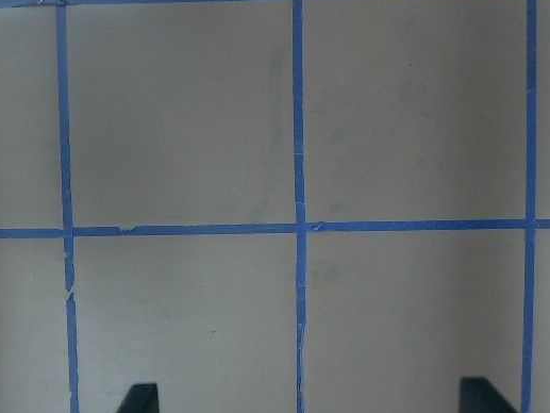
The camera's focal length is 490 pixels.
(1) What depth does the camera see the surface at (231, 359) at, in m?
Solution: Estimated at 0.516 m.
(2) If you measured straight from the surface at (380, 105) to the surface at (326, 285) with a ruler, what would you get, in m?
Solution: They're about 0.192 m apart.
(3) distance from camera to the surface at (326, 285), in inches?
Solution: 20.2 in from the camera.
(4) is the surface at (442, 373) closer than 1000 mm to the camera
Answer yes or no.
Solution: Yes
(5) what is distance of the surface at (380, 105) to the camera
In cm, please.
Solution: Somewhere near 50.2 cm.
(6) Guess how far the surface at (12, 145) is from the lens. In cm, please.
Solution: Roughly 50.6 cm from the viewpoint.
